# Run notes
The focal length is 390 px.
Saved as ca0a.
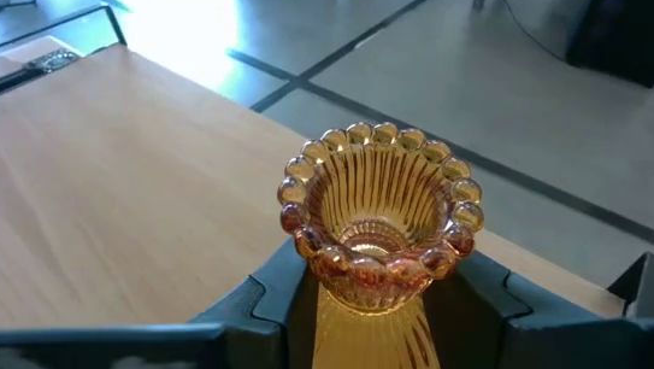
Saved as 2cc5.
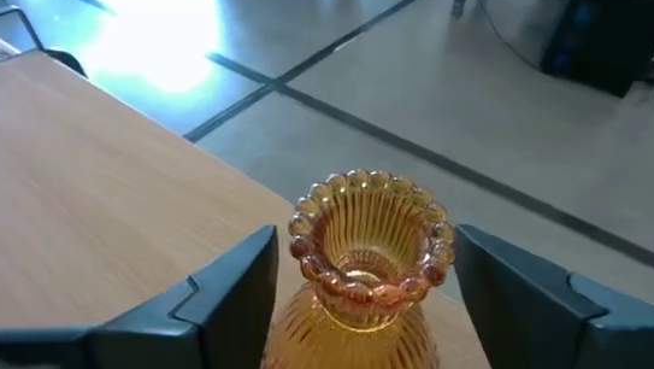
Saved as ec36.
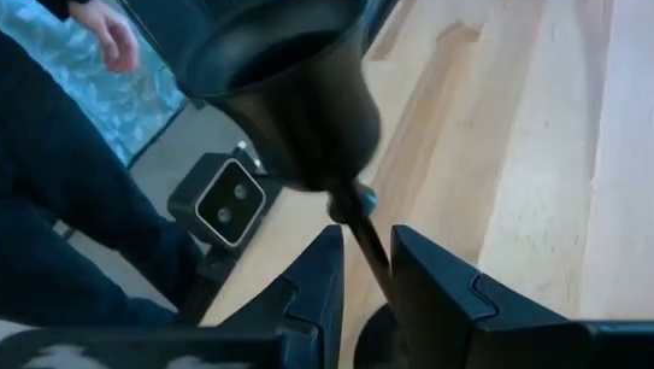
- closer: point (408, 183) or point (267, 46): point (267, 46)
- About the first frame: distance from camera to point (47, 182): 0.8 ft
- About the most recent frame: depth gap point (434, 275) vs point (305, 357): 0.1 ft
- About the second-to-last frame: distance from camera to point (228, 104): 6.4 ft
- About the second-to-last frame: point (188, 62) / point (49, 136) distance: 7.2 ft
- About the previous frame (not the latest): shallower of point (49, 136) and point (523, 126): point (49, 136)
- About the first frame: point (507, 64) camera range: 7.1 ft
